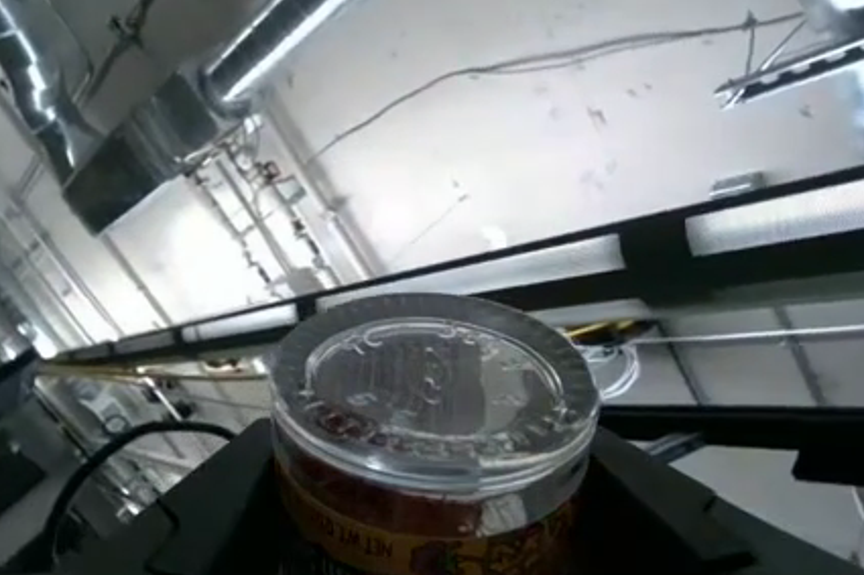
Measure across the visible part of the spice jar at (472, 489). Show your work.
Actual size ≈ 3.6 cm
Edges: (279, 489), (578, 489)
Size in the image = 578 − 279 = 299 px
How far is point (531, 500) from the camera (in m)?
0.074
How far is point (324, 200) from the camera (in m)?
2.488
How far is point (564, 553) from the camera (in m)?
0.082
